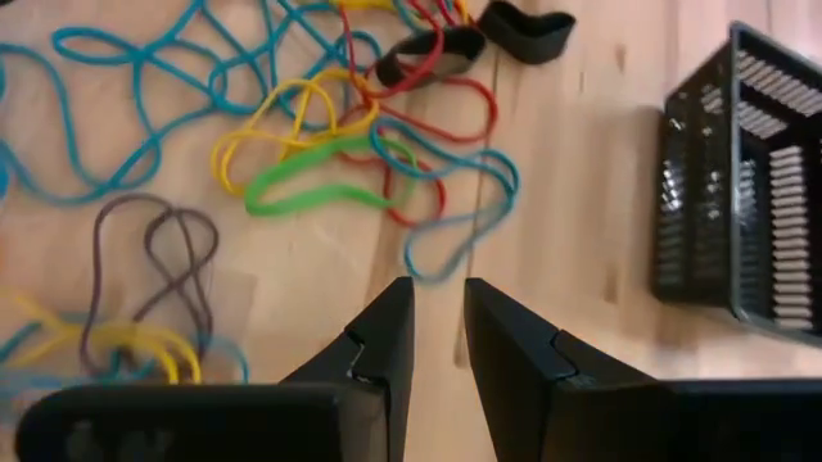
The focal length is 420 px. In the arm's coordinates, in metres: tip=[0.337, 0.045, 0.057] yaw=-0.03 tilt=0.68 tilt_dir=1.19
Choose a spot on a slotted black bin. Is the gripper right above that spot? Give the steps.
Slotted black bin: pixel (712, 179)
Going straight down, the gripper lands at: (387, 317)
Gap right in the image ≈ 0.150 m
Gap up in the image ≈ 0.066 m
Image right, in the arm's axes = (cos(yaw), sin(yaw)) = (cos(-0.03), sin(-0.03)) = (1.000, -0.030)
Image up, in the arm's axes = (-sin(yaw), cos(yaw)) = (0.030, 1.000)
Move = gap right * image right + gap up * image up = 0.150 * (1.000, -0.030) + 0.066 * (0.030, 1.000) = (0.152, 0.062) m
Target = tip + move = (0.337, 0.045) + (0.152, 0.062) = (0.489, 0.107) m
Length of the move = sqrt(0.152^2 + 0.062^2) = 0.164 m
Lined up (within 0.02 m)? 0.164 >= 0.02, so no
